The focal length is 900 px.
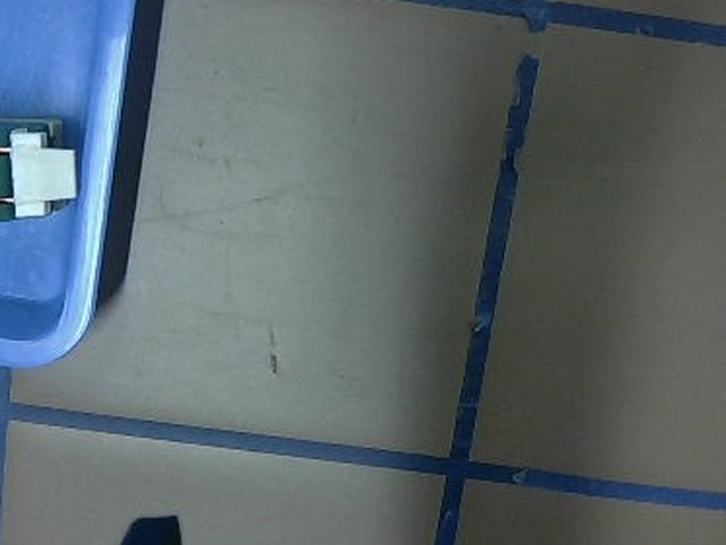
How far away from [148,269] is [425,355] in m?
0.147

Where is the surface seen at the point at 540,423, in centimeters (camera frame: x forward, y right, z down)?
(47.6, 9.2, 7.8)

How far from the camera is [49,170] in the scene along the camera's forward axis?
16.02 inches

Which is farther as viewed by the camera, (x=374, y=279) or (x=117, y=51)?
(x=374, y=279)

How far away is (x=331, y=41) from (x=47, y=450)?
260 millimetres

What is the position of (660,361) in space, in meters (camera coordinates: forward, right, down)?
(0.466, 0.153, 0.045)

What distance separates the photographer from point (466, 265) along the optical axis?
45.4cm

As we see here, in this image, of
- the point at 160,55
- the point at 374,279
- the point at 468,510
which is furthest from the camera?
the point at 468,510

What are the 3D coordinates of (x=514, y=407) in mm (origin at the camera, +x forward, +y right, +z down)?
(474, 79, 70)

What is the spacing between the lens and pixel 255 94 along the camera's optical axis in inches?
17.06

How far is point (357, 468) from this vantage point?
48.4 cm

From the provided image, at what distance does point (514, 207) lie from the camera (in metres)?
0.446

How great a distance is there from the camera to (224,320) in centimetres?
46.4

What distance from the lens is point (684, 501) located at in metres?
0.486

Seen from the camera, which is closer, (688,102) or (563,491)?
(688,102)

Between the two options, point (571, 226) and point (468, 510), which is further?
point (468, 510)

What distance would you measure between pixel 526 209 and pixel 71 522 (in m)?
0.293

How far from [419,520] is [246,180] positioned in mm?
204

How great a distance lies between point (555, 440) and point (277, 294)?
0.539 feet

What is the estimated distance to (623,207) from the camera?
44.5 centimetres

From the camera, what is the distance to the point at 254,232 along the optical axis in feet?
1.482

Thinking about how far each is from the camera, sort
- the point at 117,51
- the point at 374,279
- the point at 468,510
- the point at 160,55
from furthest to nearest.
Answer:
the point at 468,510 → the point at 374,279 → the point at 160,55 → the point at 117,51

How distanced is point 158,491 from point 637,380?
0.258 m
